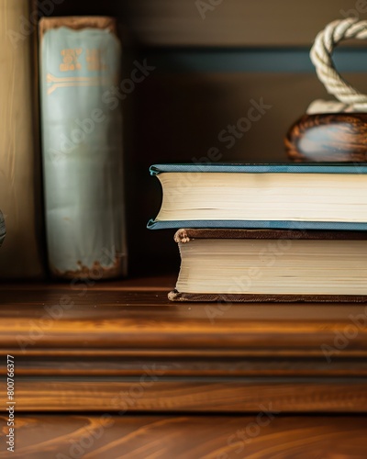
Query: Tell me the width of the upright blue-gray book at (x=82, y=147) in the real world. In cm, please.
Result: About 6.0 cm.
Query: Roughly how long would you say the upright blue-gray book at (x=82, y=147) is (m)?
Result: 0.200 m end to end.
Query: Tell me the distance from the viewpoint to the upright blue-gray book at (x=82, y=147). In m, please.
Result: That's 0.771 m.
